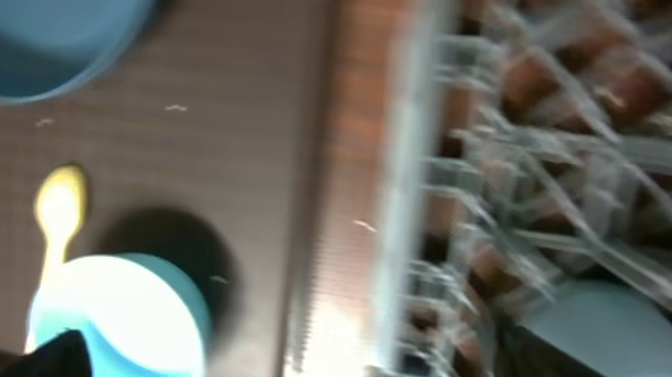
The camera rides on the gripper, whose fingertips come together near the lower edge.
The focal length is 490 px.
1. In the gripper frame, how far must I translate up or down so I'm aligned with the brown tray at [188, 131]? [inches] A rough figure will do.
1 in down
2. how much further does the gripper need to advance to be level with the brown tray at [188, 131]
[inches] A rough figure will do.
9 in
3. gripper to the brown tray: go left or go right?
left
